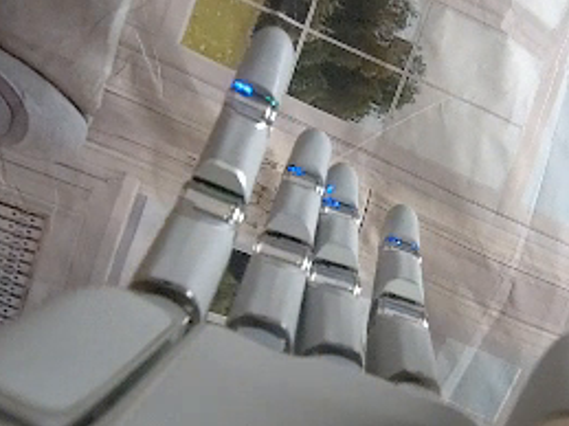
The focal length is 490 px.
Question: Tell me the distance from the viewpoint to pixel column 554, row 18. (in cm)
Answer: 56.1 cm

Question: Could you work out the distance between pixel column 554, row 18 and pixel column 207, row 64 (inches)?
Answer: 16.5 in

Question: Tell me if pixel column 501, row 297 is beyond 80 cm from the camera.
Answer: no

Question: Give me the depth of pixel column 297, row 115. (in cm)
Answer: 61.3 cm

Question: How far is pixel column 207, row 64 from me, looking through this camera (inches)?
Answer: 23.9 in

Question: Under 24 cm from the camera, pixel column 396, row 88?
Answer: no

